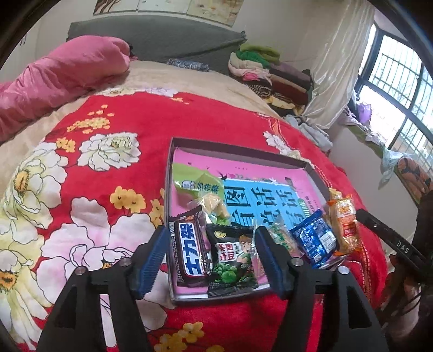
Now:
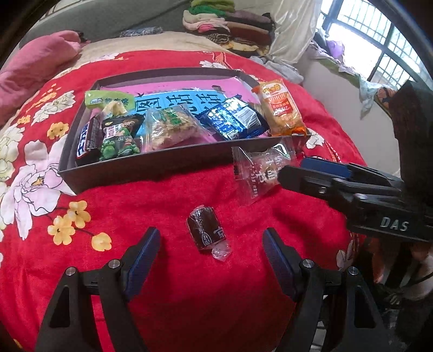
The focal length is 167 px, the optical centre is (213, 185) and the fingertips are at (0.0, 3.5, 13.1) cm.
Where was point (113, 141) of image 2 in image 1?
[235, 267]
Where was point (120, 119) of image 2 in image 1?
[233, 233]
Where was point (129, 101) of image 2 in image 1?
[219, 190]
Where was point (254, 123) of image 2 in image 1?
[333, 248]
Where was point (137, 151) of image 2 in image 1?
[254, 278]
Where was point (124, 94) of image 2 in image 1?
[214, 178]
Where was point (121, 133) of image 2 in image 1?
[244, 260]
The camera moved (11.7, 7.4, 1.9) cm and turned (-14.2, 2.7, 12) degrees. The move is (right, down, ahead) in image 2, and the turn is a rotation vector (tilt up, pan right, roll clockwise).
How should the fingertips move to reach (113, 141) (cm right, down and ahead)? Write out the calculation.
Same point in image 1: (235, 267)
Lens distortion: too large to triangulate
Depth by eye: about 13.2 cm
Right of the camera: about -9.2 cm
Down from the camera: about -4.1 cm
From the fingertips = (right, down, depth) - fingertips = (-9.2, -4.1, 13.2) - (0.0, 3.5, 13.1) = (-9.2, -7.6, 0.1) cm
Is that point where the fingertips would close? no
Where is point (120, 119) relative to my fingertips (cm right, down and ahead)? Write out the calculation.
Same point in image 1: (233, 233)
Lens distortion: too large to triangulate
Depth by eye: about 15.0 cm
Right of the camera: about -9.9 cm
Down from the camera: about -7.1 cm
From the fingertips = (right, down, depth) - fingertips = (-9.9, -7.1, 15.0) - (0.0, 3.5, 13.1) = (-9.9, -10.6, 1.9) cm
Is that point where the fingertips would close? no
